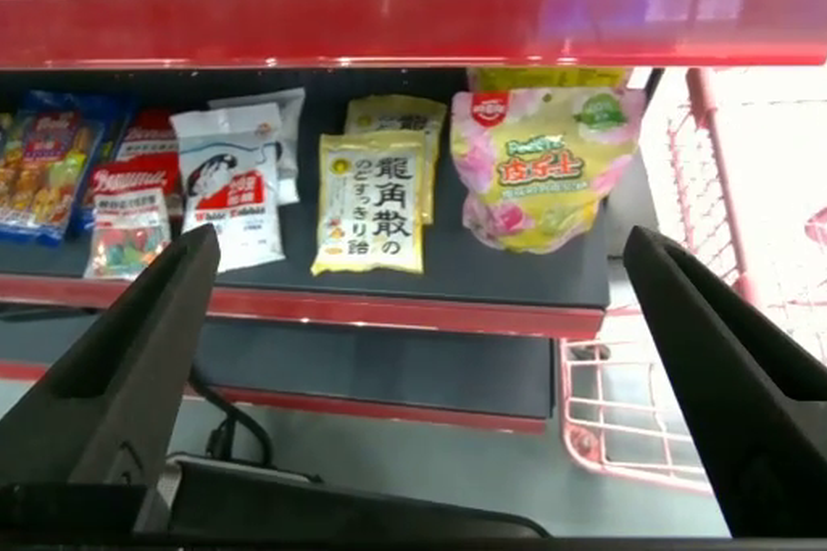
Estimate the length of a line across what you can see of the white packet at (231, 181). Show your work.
Actual size: about 20.6 cm
Edge pixels: (224, 109), (241, 268)
Size in the image = sqrt((241 - 224)^2 + (268 - 109)^2) = 160 px
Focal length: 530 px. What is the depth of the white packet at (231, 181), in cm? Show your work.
Distance from the camera = focal length * actual size / size in the image = 530 * 20.6 / 160 = 68.2 cm
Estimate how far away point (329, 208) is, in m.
0.638
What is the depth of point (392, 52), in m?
0.239
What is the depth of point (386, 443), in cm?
99.8
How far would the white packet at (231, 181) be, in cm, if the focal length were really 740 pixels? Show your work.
Distance from the camera = focal length * actual size / size in the image = 740 * 20.6 / 160 = 95.3 cm
